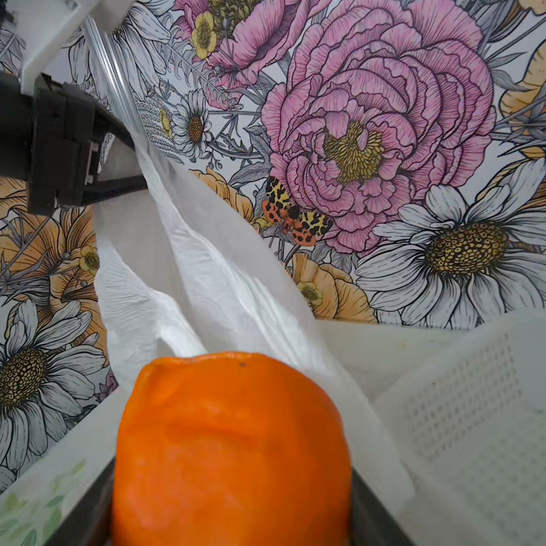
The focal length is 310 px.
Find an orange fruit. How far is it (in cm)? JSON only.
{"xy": [233, 453], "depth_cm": 6.5}
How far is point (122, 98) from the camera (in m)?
0.713
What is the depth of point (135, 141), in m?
0.218
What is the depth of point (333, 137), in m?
0.517
